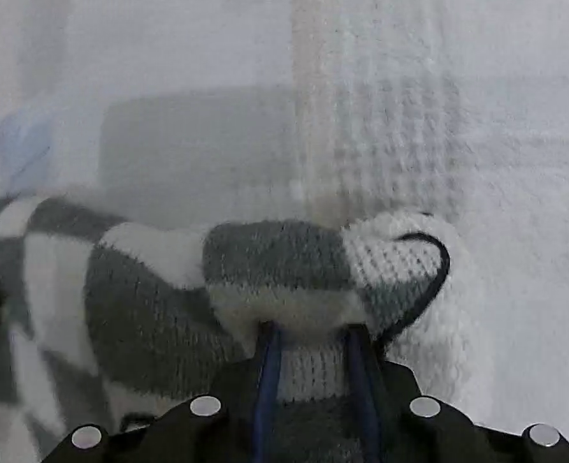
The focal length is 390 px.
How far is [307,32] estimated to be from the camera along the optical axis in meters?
0.124

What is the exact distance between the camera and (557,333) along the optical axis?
107 mm

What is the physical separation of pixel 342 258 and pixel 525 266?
0.201 feet

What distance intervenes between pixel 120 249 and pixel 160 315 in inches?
1.14

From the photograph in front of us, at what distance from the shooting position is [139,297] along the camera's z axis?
12.9 cm

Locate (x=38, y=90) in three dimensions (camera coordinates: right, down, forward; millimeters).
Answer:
(-123, -70, 157)

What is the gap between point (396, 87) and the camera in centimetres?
11.8

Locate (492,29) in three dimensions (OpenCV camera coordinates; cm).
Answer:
(6.9, -7.0, 10.7)

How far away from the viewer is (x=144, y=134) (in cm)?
14.1

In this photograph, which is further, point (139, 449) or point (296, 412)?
point (296, 412)

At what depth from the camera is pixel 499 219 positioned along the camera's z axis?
11.2 centimetres

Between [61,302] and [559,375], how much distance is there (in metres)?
0.197

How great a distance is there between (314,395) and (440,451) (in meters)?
0.059

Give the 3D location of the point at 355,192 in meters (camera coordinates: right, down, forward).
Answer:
(0.023, -0.012, 0.124)

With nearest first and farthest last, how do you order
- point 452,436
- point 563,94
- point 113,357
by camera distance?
point 452,436, point 563,94, point 113,357

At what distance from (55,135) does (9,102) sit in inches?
1.97

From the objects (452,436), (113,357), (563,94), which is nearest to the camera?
(452,436)

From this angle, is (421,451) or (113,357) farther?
(113,357)

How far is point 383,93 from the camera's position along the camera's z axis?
0.120 m

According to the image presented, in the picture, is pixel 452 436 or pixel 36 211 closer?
pixel 452 436

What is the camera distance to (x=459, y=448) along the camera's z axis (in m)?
0.061

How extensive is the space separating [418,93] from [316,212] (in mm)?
52

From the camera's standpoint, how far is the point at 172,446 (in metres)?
0.067
